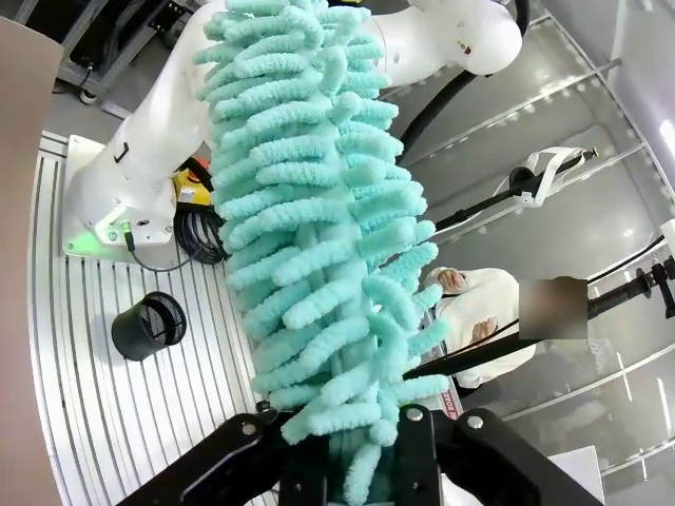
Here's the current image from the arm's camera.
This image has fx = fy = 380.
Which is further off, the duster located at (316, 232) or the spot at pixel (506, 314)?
The spot at pixel (506, 314) is the more distant one.

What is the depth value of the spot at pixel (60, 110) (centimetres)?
138.7 centimetres, roughly.

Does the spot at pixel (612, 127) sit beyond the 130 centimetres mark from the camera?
yes

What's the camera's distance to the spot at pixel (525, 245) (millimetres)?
2278 millimetres.

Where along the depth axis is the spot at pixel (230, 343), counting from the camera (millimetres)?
740 millimetres or so.

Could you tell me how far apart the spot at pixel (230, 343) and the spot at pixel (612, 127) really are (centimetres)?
Somewhere around 255.6 centimetres.

